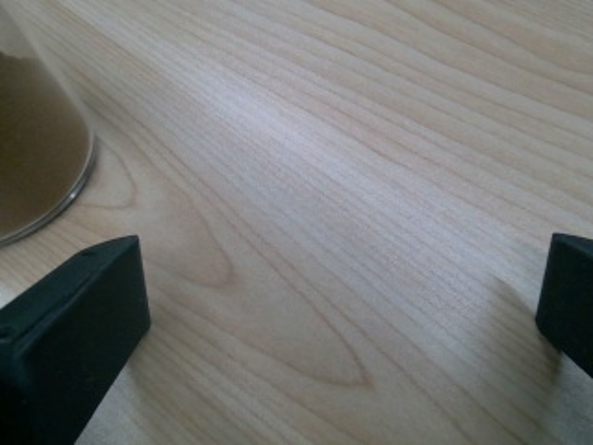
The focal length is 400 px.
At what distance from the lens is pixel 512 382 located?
11.2 cm

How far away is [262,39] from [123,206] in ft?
0.320

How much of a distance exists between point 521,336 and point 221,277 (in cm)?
9.2

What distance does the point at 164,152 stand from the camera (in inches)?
5.95

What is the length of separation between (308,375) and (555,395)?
6.9 cm

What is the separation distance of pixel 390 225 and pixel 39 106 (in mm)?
113

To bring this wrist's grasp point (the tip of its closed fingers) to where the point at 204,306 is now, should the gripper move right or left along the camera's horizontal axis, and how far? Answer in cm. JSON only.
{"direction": "left", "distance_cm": 3.8}

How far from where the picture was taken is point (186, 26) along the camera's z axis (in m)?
0.185

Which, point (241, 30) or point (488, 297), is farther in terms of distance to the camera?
point (241, 30)

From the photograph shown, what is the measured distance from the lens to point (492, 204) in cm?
13.8

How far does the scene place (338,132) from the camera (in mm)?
155

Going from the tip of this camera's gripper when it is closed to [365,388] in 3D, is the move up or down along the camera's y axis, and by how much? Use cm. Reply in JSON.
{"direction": "down", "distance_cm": 4.0}

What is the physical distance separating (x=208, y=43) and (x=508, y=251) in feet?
0.488

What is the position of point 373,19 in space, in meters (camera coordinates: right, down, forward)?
(0.036, -0.095, 0.188)

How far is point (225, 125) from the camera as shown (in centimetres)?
15.7

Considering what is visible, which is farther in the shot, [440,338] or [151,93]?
[151,93]

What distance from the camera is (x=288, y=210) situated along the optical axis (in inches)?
5.49

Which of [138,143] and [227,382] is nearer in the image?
[227,382]

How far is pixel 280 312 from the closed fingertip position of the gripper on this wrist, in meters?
0.027

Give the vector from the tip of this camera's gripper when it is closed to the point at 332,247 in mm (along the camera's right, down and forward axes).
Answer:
(1, 2, 19)

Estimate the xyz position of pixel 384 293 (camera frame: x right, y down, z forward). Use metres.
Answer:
(0.027, 0.022, 0.124)

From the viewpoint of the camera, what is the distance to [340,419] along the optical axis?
0.353 ft

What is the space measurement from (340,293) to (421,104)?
0.087 meters

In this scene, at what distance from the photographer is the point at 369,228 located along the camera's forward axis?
0.135 metres

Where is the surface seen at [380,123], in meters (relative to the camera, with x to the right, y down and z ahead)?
(0.033, -0.039, 0.157)
